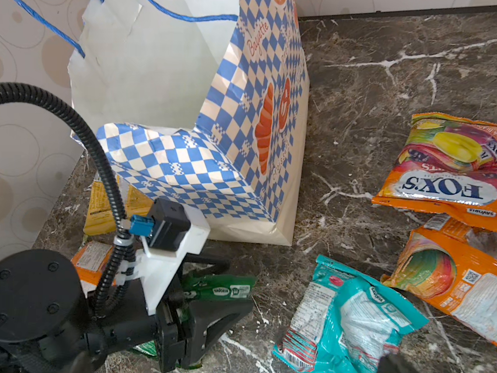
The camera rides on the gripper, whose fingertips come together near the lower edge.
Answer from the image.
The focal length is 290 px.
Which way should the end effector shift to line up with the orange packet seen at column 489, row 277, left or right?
right
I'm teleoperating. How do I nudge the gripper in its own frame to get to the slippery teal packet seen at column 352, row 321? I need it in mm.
right 129, then down 168, then forward 179
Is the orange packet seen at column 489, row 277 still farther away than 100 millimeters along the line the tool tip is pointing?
Yes
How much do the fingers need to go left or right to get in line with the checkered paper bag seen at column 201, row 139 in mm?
left 27
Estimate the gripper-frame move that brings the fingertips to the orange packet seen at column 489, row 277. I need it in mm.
right 242, then down 96, then forward 163
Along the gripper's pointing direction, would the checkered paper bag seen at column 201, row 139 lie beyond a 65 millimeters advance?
Yes
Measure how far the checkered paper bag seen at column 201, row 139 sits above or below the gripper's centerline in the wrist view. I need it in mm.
up 34
